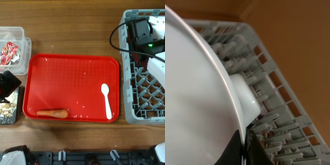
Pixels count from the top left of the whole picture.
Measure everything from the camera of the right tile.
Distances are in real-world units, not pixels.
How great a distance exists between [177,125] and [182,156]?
31 mm

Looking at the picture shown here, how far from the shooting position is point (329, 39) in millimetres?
438

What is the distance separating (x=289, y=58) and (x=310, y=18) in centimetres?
13.7

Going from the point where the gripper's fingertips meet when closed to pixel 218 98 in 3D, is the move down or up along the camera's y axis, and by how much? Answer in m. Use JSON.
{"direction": "up", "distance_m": 0.024}

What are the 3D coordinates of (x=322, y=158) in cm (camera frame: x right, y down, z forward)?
(21.8, 22.0, 43.3)

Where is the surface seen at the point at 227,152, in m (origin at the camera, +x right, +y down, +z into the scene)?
(-0.009, 0.030, 0.063)

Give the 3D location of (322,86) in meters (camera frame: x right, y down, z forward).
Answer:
(0.243, 0.011, 0.483)

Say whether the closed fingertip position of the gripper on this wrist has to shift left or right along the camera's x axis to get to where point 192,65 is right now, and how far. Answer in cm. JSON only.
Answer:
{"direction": "left", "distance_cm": 3.3}

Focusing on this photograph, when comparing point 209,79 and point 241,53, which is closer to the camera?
point 209,79

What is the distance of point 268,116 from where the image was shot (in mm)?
447

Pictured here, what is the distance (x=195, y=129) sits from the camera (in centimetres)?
11.6

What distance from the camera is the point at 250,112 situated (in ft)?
0.925

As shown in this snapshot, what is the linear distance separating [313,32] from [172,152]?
1.551 feet

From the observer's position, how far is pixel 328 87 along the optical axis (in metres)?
0.476

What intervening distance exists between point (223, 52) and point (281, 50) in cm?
20.9

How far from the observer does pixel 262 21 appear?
53.7 cm

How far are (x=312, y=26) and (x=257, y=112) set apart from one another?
32.9cm

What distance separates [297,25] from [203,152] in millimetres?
471

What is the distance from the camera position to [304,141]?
0.444 metres

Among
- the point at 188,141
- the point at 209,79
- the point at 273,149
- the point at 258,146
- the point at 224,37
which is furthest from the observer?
the point at 224,37

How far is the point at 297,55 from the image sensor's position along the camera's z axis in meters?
0.495

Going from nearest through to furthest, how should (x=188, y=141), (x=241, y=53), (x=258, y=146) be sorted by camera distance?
(x=258, y=146) → (x=188, y=141) → (x=241, y=53)

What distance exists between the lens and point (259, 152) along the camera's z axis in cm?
6.4

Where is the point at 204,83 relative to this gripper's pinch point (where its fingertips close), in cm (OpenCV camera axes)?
(-2.6, -3.4, 0.3)

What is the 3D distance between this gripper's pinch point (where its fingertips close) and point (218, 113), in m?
0.023

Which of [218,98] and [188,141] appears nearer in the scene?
[218,98]

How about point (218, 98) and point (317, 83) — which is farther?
point (317, 83)
